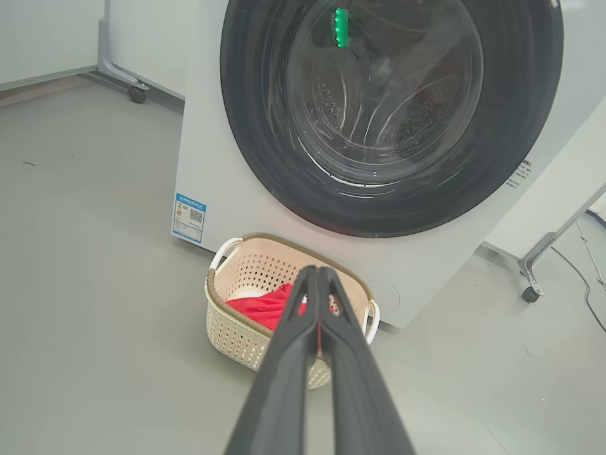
lens-to-washing machine seen at (213, 158) distance ... 57.8 cm
farther item, the spot at (108, 109) vs the red clothes seen at (264, 308) ... the spot at (108, 109)
farther of the spot at (520, 229) and the basket seen at (231, 342) ... the spot at (520, 229)
